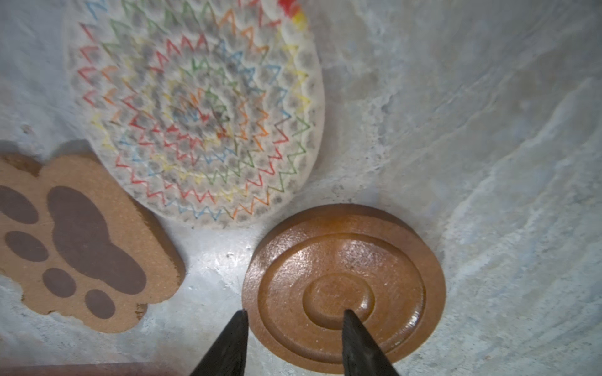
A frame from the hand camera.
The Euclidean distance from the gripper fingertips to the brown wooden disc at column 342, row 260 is 3.6 centimetres.
